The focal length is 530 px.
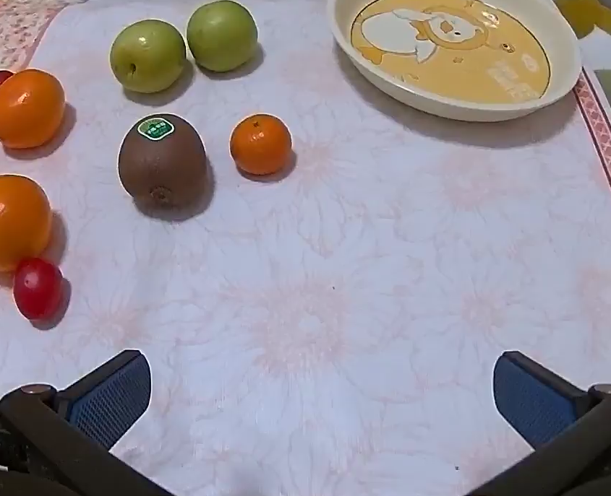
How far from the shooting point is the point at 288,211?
1.062 ft

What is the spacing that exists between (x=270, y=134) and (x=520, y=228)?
0.543 ft

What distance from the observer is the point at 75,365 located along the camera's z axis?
10.59 inches

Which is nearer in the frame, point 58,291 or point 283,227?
point 58,291

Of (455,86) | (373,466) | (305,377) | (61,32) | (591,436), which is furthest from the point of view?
(61,32)

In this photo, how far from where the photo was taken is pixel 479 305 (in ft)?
0.959

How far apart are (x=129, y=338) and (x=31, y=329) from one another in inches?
2.42

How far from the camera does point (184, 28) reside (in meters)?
0.417

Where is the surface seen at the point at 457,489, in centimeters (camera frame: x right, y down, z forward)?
(7.3, 11.9, 23.8)

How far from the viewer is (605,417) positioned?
73mm

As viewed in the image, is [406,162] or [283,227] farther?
[406,162]

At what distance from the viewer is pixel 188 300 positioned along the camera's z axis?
0.292m

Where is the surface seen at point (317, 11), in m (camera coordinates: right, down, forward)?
(0.009, -0.201, 0.430)

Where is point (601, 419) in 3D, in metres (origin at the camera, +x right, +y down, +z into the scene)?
(0.046, 0.027, 0.073)

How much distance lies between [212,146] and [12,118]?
0.143m

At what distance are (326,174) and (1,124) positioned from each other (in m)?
0.226

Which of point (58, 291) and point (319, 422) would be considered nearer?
point (319, 422)

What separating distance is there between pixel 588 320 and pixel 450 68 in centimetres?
21.4

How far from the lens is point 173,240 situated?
12.26 inches

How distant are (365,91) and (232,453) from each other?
0.862ft

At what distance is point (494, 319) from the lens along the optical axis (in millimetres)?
287

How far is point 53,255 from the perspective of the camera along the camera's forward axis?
30.5 cm

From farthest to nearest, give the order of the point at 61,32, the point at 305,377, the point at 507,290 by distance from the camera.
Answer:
the point at 61,32 → the point at 507,290 → the point at 305,377
